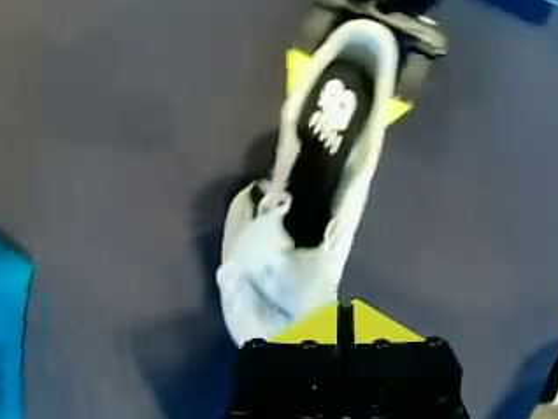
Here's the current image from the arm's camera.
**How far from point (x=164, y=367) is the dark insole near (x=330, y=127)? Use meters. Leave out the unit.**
0.294

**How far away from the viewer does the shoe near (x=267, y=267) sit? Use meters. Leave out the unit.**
0.284

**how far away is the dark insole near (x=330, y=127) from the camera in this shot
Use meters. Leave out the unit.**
0.313

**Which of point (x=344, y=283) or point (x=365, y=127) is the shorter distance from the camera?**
point (x=365, y=127)

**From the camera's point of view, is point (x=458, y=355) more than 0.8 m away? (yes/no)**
No.

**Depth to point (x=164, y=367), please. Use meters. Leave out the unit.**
0.353

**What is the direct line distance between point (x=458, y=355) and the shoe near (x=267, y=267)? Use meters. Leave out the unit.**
0.250

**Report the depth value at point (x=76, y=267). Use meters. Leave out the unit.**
0.348

